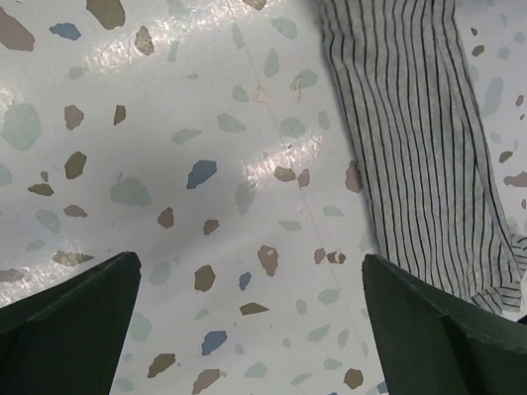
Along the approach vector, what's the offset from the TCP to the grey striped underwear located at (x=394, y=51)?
13.7 cm

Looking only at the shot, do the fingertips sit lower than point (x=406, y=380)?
No

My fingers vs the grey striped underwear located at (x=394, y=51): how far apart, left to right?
Right 8.2 cm

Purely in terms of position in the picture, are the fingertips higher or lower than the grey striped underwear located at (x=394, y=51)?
Lower

